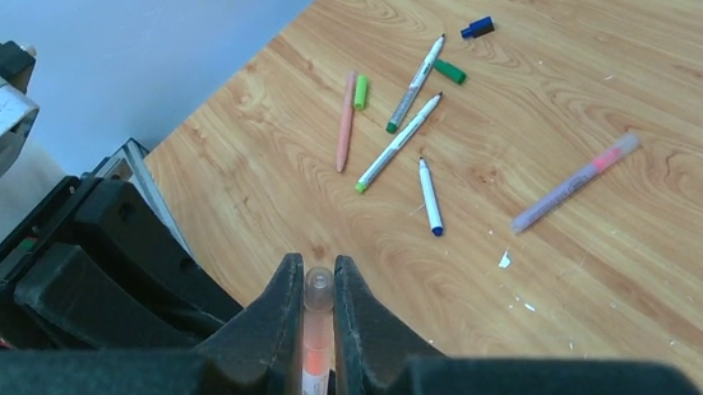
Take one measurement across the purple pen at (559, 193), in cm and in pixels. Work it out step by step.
Actual span ≈ 12.1 cm
Endpoints: (512, 230), (636, 136)
Span in pixels = √((636 − 512)² + (230 − 136)²) = 156 px
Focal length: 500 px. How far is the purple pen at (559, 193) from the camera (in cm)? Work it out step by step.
Depth = focal length × actual span ÷ span in pixels = 500 × 12.1 ÷ 156 = 38.8 cm
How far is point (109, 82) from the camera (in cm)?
69.1
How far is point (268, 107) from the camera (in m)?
0.638
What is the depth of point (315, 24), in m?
0.681
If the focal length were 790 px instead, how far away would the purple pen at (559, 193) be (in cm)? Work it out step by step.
Depth = focal length × actual span ÷ span in pixels = 790 × 12.1 ÷ 156 = 61.3 cm
